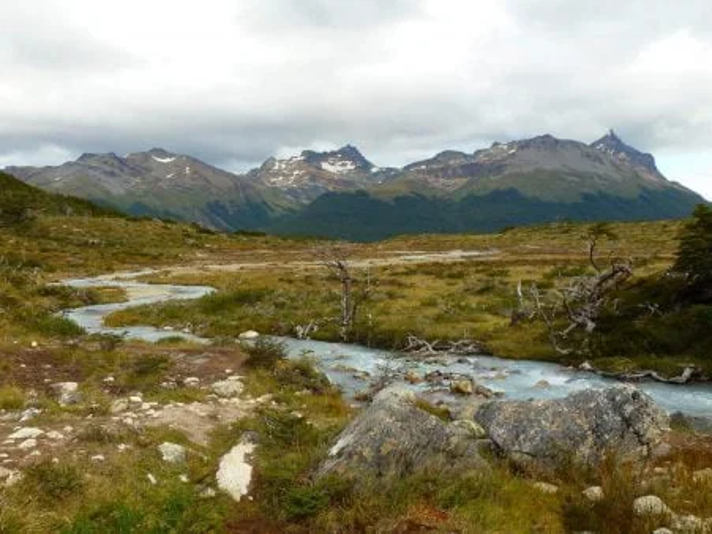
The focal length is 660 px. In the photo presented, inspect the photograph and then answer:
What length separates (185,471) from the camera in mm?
11925

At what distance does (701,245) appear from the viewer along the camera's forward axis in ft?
90.2

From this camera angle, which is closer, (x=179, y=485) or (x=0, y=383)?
(x=179, y=485)

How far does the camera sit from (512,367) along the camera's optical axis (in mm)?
26674

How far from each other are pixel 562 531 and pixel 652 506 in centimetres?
147

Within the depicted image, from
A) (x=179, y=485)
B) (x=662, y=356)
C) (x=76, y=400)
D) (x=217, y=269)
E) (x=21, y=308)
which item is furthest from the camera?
(x=217, y=269)

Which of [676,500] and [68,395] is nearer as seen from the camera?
[676,500]

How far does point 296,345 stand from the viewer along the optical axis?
31896mm

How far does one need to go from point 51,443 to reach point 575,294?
25.4 meters

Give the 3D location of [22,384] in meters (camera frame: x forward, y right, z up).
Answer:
(18.22, -9.08, -3.21)

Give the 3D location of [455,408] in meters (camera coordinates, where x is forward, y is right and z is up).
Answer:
(19.24, 2.92, -4.14)

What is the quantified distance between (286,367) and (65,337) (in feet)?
38.5

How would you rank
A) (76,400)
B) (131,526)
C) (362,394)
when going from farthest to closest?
(362,394) > (76,400) > (131,526)

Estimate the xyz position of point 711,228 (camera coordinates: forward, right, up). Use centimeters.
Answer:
(2846, 1555, 169)

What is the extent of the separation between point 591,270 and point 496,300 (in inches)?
618

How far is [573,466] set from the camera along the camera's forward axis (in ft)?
40.4

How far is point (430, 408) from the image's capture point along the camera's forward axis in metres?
18.4

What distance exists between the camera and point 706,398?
21.1 metres

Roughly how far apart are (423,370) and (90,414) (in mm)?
13880

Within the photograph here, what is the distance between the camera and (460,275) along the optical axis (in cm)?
5610

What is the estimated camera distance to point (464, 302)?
4031 cm

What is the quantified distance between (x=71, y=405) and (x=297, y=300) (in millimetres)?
27078

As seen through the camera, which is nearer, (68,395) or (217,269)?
(68,395)
